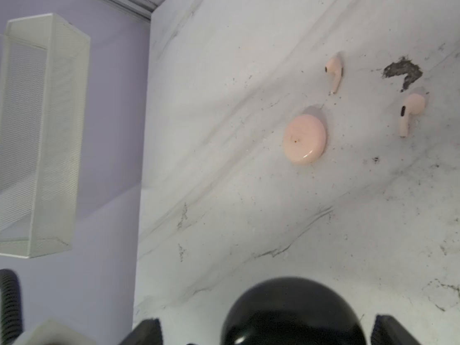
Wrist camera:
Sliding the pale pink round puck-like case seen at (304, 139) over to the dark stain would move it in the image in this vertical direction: up.
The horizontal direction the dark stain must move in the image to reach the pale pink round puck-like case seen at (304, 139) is left.
